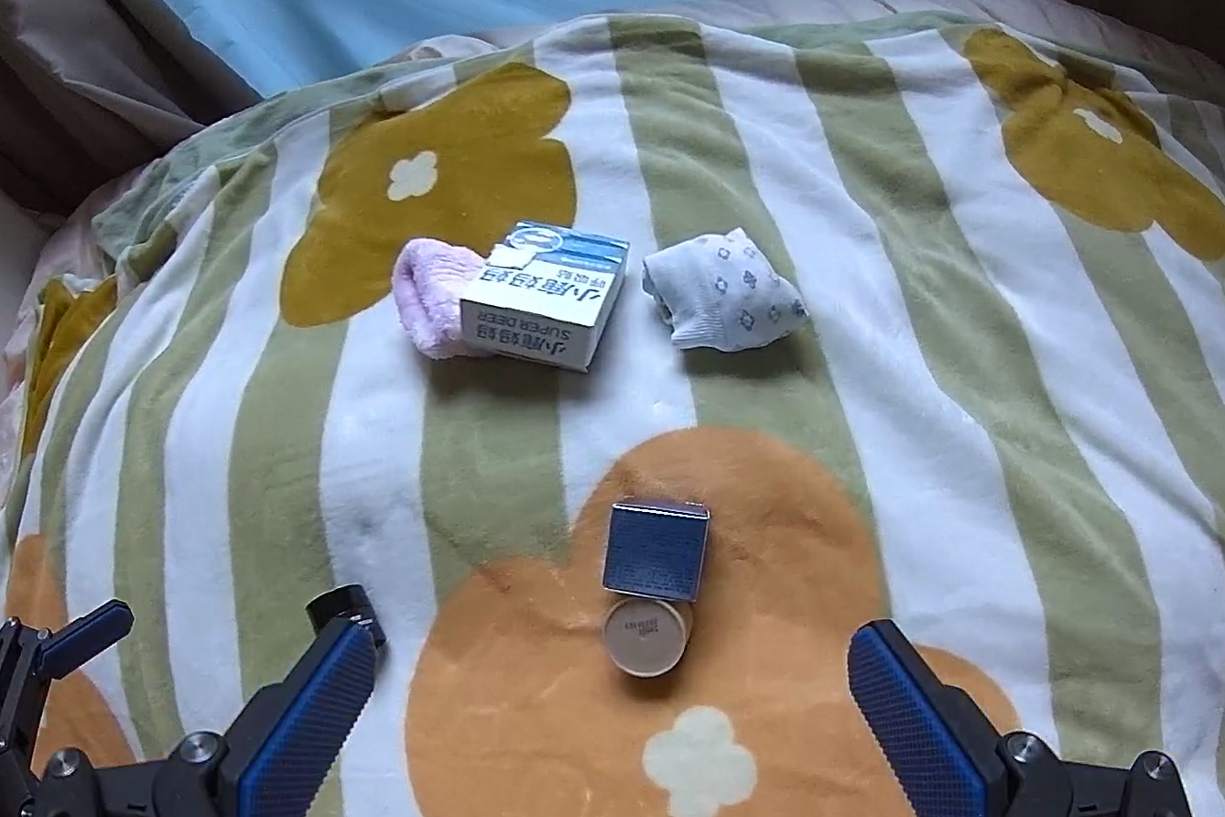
**Question:** Which of these two is further from the camera: the pink sock, the small dark blue box?
**Answer:** pink sock

**Question:** What width must the gripper clear to close on the small dark blue box, in cm? Number only.
**Answer:** 3.7

